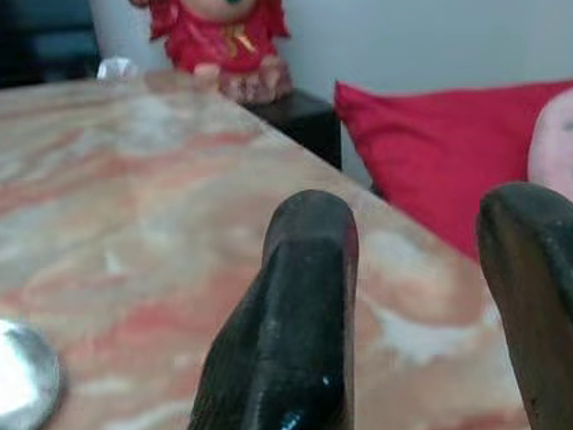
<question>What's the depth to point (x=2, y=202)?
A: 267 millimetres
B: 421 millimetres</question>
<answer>B</answer>
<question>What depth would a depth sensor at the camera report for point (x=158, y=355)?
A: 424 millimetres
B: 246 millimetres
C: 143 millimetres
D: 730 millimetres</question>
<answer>B</answer>
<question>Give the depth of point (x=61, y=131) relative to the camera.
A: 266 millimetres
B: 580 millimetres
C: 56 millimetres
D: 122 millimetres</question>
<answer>B</answer>
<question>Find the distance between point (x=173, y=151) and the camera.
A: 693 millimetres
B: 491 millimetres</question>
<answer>B</answer>
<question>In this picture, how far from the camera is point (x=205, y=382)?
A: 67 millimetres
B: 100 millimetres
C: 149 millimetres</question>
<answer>A</answer>
